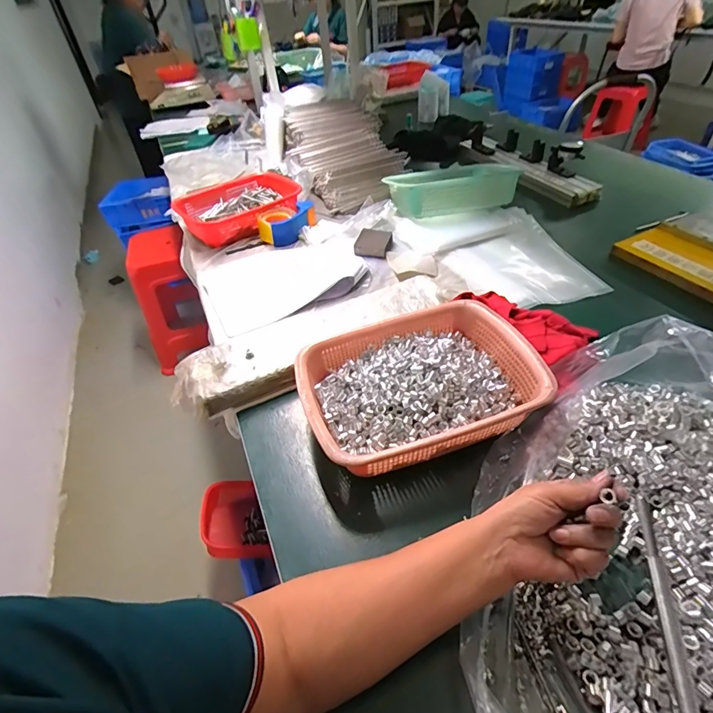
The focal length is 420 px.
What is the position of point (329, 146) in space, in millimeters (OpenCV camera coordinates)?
(-74, -583, 1164)

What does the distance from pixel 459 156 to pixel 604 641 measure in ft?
4.100

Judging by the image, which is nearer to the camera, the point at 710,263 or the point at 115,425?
the point at 710,263

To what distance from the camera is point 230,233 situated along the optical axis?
94.8 centimetres

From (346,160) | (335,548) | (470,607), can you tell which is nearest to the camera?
(470,607)

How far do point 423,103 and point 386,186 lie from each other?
26.03 inches

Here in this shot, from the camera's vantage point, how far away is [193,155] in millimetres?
1393

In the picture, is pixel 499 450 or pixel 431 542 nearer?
pixel 431 542

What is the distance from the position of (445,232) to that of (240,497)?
858 mm

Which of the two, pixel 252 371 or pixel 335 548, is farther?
pixel 252 371

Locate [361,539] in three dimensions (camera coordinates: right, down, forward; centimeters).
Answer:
(0.6, 19.9, 45.6)

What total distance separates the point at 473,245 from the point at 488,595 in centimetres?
70.7

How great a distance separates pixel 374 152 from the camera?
45.41 inches

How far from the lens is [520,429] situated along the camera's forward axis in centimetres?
53.0

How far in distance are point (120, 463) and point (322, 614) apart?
170.9 cm

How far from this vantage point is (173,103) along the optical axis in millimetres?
1925

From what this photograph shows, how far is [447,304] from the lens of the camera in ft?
2.034

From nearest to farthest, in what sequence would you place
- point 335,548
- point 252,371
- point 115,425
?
point 335,548, point 252,371, point 115,425

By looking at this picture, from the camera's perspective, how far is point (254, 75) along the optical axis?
190.3 cm

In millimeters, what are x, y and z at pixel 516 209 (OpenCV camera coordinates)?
(374, -344, 982)

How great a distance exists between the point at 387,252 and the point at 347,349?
0.354m

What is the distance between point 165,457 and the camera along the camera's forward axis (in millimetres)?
1799

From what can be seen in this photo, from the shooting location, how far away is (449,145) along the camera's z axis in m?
1.310
